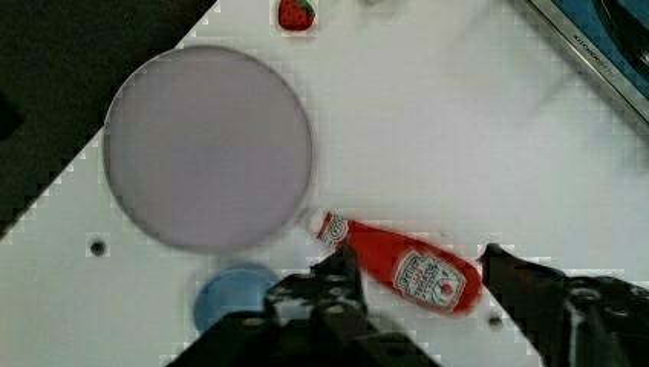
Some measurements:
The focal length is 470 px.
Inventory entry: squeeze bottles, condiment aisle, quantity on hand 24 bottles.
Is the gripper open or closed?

Open

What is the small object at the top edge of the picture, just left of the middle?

A strawberry

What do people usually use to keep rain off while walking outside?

An umbrella

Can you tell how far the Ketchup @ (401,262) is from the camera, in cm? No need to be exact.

About 54 centimetres

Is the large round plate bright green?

No, the plate is a pale greyish purple.

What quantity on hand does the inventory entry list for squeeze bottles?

24 bottles

